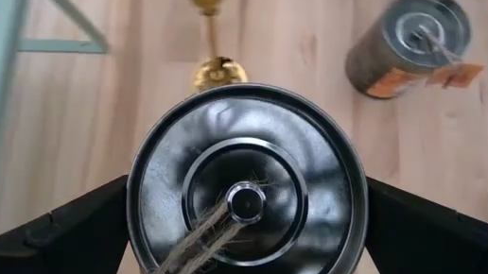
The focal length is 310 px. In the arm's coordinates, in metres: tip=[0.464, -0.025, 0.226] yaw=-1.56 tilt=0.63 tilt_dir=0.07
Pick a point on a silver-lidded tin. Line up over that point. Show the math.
Silver-lidded tin: pixel (394, 58)
Going straight down, the gripper lands at: (245, 191)
Error right in the image: about 0.142 m
Error up in the image: about 0.133 m
Image right, in the arm's axes = (cos(yaw), sin(yaw)) = (cos(-1.56), sin(-1.56)) = (0.011, -1.000)
Image up, in the arm's axes = (-sin(yaw), cos(yaw)) = (1.000, 0.011)
Move = error right * image right + error up * image up = 0.142 * (0.011, -1.000) + 0.133 * (1.000, 0.011) = (0.135, -0.141) m
New position = tip + move = (0.464, -0.025) + (0.135, -0.141) = (0.599, -0.166) m
Length of the move = sqrt(0.135^2 + (-0.141)^2) = 0.195 m
Lined up already (within 0.02 m)? 0.195 >= 0.02, so no
